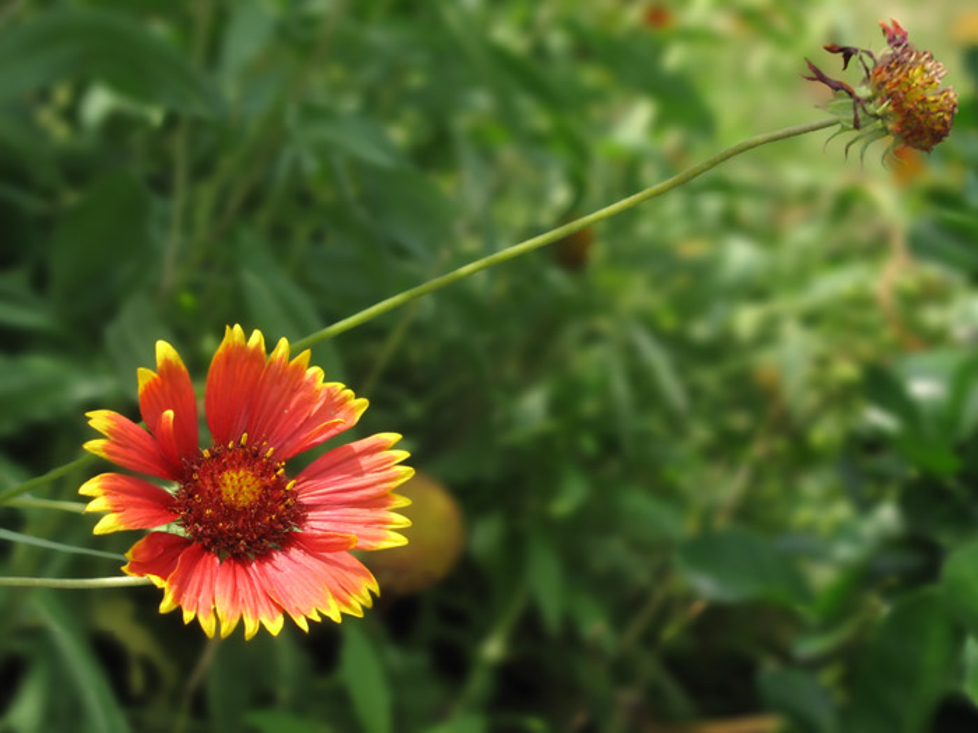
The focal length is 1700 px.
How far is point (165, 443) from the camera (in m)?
0.309
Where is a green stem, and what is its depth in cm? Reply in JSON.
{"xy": [558, 231], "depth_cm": 29.1}
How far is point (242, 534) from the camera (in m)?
0.322
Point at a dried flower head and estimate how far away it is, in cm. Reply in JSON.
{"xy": [893, 94], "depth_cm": 29.4}
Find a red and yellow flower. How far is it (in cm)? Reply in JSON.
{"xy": [247, 490], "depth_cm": 33.0}
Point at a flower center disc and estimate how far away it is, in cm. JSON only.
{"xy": [238, 501], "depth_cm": 32.5}
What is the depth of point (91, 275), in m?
0.483
